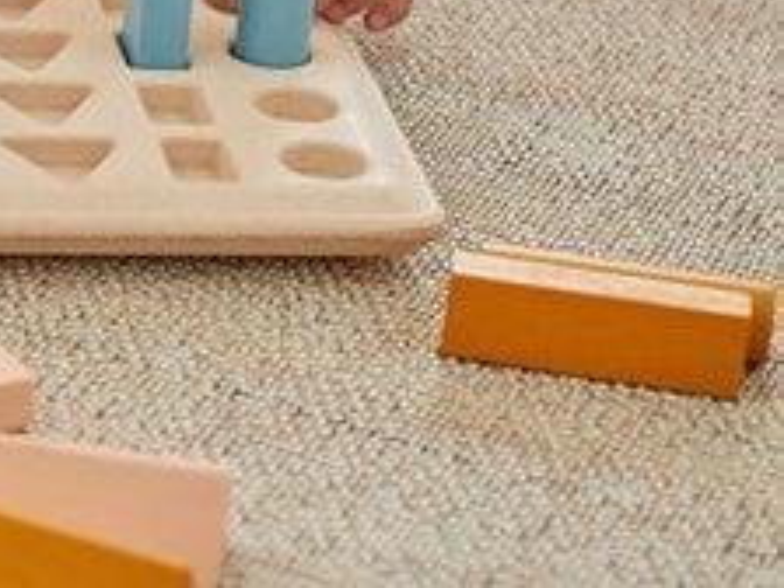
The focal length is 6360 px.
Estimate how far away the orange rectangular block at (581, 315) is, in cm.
177.4
